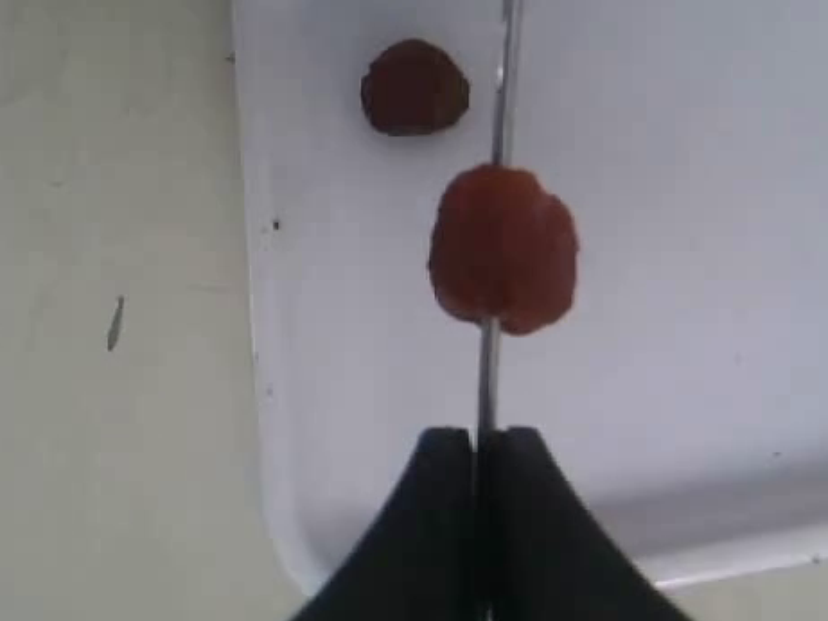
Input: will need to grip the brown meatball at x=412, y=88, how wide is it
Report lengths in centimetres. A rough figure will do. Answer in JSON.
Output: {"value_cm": 3}
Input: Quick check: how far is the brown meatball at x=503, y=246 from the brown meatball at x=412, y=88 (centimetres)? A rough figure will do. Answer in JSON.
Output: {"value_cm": 12}
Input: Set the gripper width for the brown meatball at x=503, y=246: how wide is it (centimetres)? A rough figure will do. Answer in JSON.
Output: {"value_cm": 2}
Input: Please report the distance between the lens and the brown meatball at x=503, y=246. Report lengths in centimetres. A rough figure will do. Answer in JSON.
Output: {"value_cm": 11}
